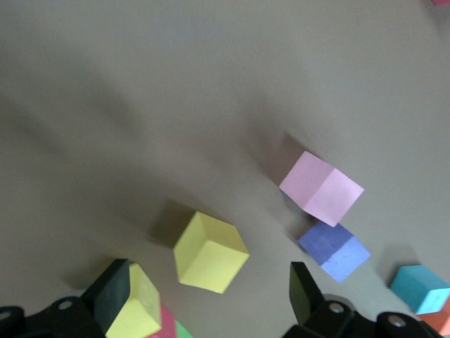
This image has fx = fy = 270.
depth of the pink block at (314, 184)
About 31.3 centimeters.
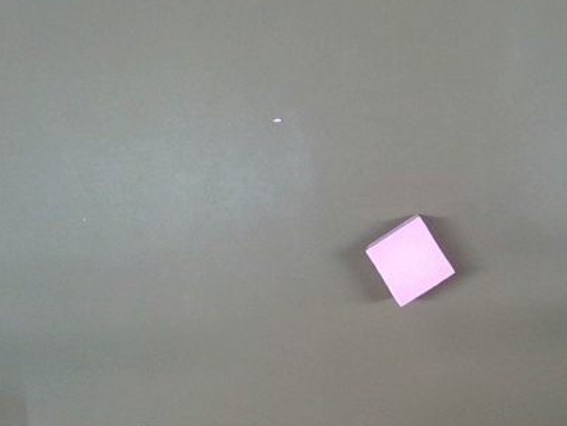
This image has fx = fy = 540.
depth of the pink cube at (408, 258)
About 49.9 centimeters.
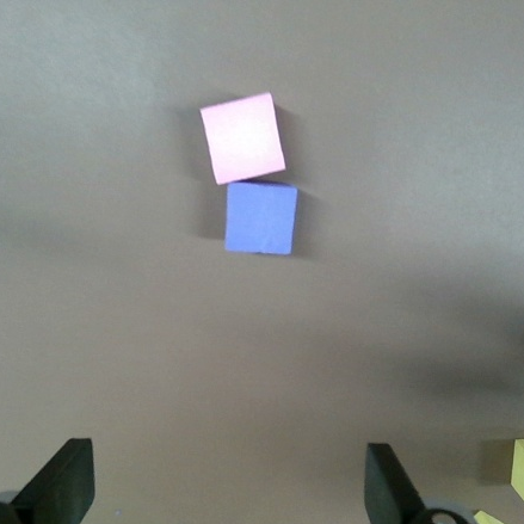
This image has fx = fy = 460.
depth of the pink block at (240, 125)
About 38.1 centimeters.
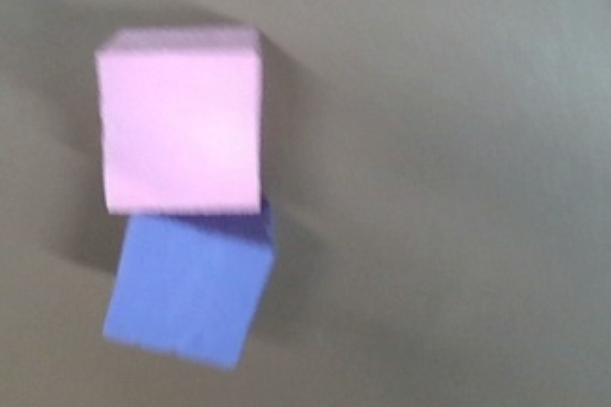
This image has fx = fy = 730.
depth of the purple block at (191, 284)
About 29.7 centimeters.
